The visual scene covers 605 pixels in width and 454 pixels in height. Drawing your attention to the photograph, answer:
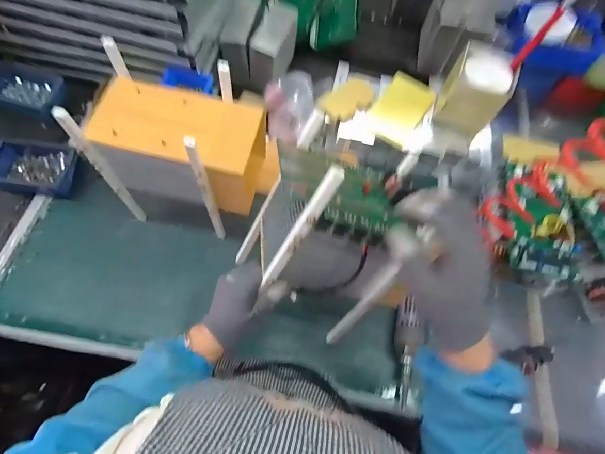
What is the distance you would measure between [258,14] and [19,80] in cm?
56.3

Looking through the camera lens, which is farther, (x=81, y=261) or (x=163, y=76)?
(x=163, y=76)

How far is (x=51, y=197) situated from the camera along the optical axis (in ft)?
2.183

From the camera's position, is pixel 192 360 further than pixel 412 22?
No

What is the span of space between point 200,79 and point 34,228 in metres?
0.436

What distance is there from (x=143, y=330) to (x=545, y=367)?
2.365 ft

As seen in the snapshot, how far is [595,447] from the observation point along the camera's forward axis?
1.952 feet

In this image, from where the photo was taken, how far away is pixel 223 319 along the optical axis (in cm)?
42.7

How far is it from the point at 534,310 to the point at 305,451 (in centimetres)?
59.3

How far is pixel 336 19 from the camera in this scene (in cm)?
94.3

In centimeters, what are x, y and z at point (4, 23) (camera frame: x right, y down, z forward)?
(-64.2, -43.9, 72.0)

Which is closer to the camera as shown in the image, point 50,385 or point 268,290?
point 268,290

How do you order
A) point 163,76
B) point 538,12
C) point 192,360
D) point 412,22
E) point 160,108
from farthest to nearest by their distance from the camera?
point 412,22, point 538,12, point 163,76, point 160,108, point 192,360

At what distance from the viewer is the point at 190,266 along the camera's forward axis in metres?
0.625

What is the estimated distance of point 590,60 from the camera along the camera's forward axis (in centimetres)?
78.6

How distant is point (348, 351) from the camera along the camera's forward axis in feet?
2.000

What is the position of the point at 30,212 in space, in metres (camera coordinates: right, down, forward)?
(-0.529, -0.029, 0.648)

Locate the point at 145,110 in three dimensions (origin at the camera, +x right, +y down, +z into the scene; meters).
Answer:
(-0.224, -0.167, 0.478)

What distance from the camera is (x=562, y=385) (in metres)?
0.630

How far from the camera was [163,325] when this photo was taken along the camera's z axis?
0.579 metres

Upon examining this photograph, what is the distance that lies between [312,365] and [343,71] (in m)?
0.631

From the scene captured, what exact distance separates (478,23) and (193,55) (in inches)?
26.09

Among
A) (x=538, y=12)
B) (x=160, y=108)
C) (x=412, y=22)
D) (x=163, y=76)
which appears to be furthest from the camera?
(x=412, y=22)
